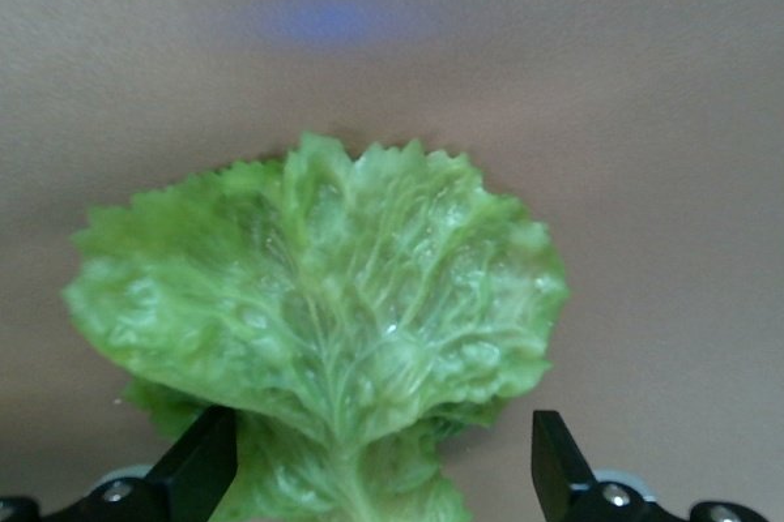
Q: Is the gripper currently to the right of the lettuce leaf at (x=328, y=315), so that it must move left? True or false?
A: True
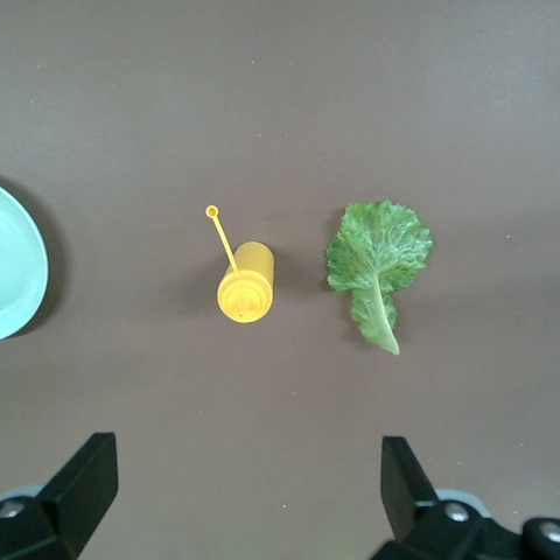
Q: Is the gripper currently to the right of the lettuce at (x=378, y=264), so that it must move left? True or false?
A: False
